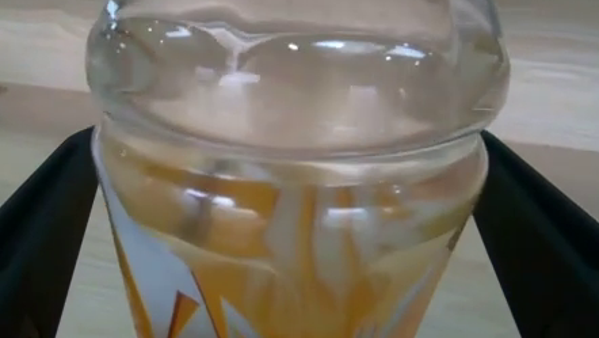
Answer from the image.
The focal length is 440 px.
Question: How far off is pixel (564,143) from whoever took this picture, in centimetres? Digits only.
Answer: 46.6

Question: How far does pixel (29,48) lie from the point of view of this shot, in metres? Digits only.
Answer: 0.530

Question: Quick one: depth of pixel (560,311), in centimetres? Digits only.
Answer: 8.4

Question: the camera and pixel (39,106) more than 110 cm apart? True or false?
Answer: False

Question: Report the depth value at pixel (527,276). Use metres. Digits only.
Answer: 0.094

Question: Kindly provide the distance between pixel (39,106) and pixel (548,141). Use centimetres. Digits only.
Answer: 55.0

